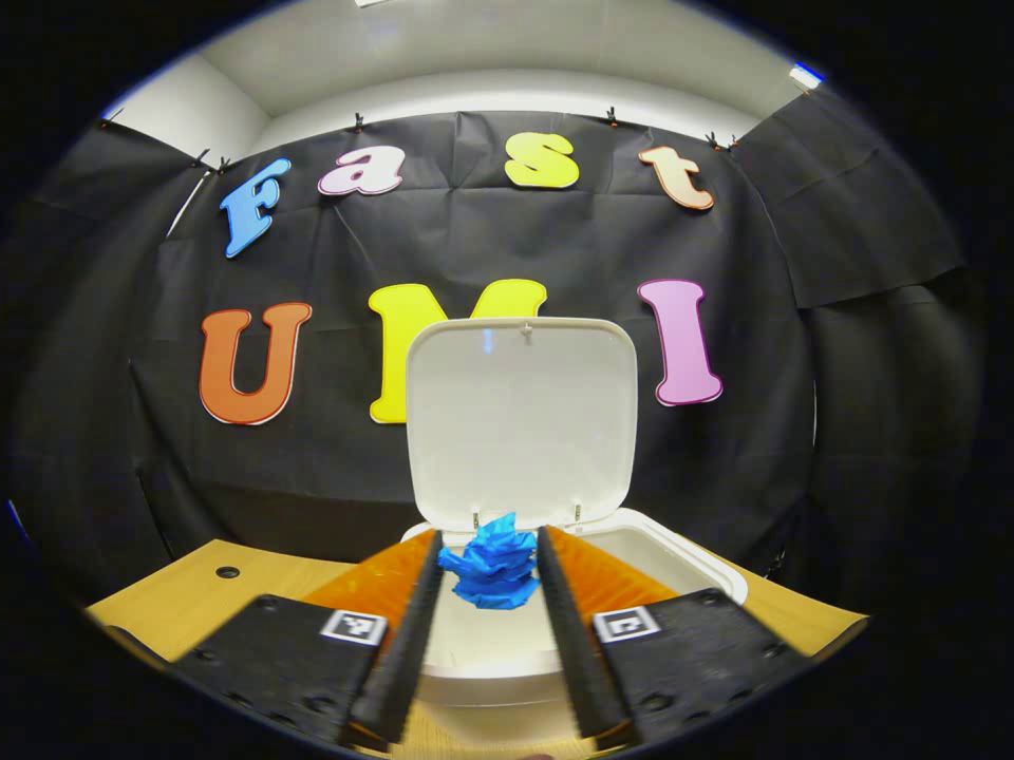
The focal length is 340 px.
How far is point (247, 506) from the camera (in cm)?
51.4
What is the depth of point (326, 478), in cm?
53.8
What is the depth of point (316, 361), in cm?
56.9
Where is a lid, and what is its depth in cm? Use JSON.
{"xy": [520, 381], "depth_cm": 24.5}
